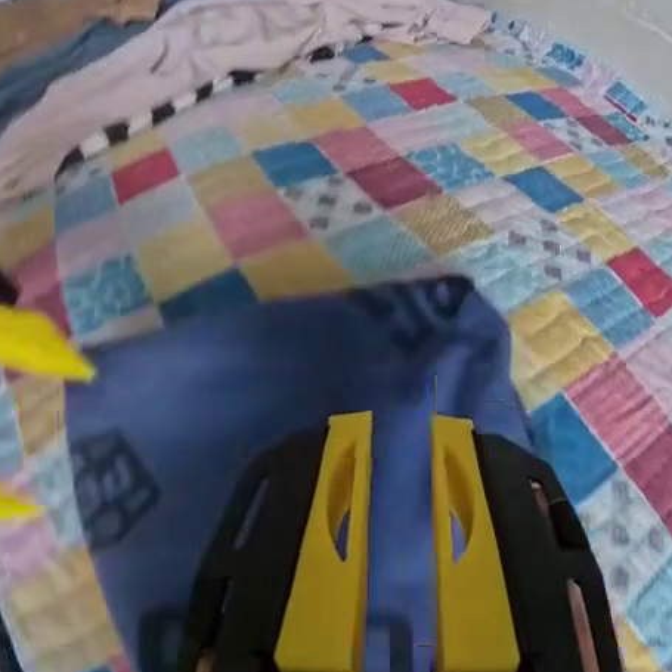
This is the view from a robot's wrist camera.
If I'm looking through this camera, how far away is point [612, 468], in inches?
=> Point [612, 468] sits about 9.7in away.
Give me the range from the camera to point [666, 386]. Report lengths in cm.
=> It's roughly 28.0cm from the lens.
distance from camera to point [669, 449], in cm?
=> About 25.1cm.
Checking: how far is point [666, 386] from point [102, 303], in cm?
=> About 48.5cm apart.
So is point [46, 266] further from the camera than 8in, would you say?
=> Yes.
